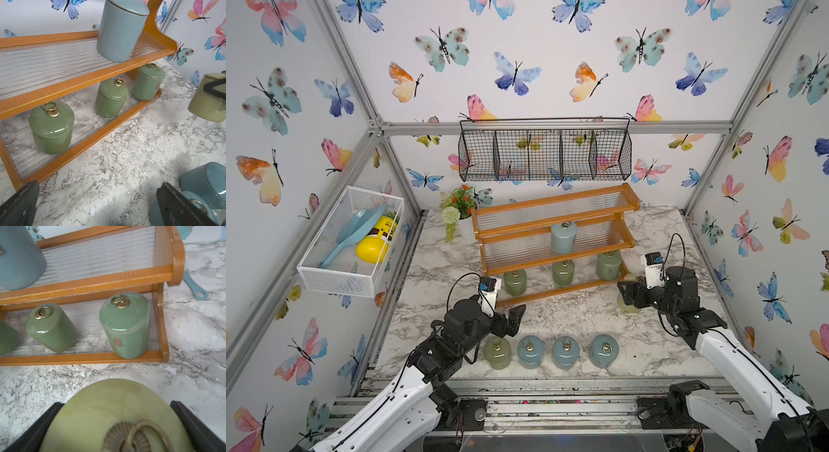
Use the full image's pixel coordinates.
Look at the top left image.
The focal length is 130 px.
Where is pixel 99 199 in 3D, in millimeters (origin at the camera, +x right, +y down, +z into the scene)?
(-28, 156, 239)

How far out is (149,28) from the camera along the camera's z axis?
0.422 m

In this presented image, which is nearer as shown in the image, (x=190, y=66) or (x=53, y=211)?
(x=53, y=211)

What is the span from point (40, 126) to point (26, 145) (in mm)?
105

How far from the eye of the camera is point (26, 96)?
0.451 ft

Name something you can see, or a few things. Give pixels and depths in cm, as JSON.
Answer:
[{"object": "pale yellow canister", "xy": [209, 102], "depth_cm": 30.9}]

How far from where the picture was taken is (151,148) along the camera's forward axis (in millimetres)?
356

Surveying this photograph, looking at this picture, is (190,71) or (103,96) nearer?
(103,96)

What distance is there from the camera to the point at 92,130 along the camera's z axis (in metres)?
0.322

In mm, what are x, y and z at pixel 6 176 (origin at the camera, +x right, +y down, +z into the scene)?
(-194, 108, 205)

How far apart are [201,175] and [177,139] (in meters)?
0.139

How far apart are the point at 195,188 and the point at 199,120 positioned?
28.2cm

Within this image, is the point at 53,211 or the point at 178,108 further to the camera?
the point at 178,108

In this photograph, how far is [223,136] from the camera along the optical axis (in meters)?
0.494

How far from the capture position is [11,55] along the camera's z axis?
180 mm

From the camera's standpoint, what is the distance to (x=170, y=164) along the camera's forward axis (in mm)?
345

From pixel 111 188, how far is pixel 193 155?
266 millimetres

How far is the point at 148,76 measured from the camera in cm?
37.4
